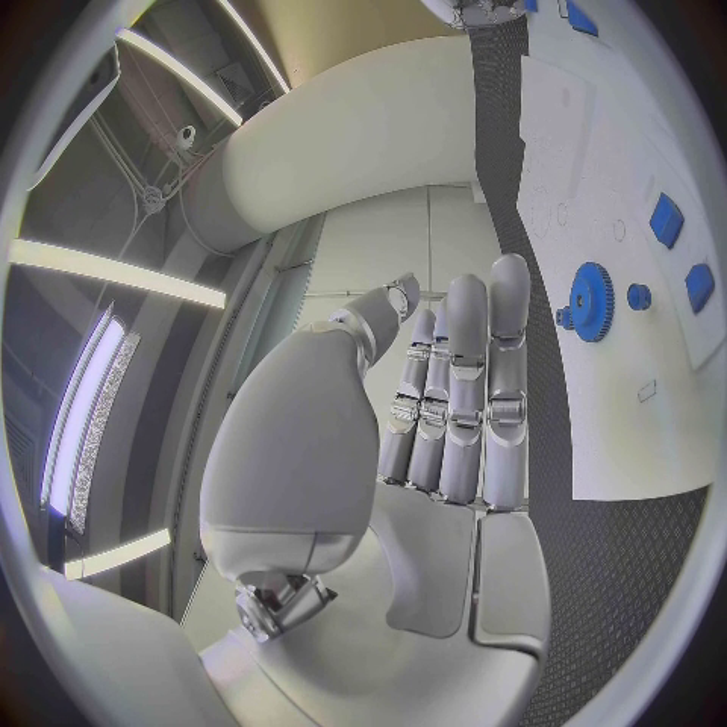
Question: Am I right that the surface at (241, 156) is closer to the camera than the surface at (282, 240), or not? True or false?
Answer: true

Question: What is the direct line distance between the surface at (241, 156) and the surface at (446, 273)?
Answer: It comes to 57.0 inches.

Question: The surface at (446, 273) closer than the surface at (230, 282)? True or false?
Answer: true

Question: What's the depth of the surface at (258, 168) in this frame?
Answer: It's about 39.9 inches away.

